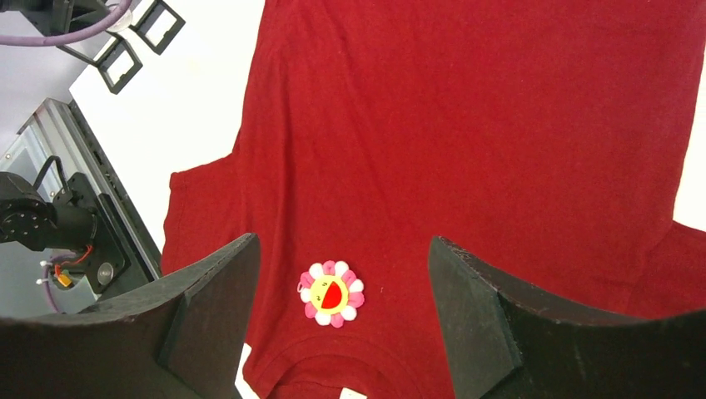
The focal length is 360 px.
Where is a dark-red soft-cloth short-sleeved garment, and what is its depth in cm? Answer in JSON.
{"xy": [471, 120], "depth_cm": 37.4}
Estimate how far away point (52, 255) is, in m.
0.56
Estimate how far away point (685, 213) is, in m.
0.30
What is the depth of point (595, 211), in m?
0.32
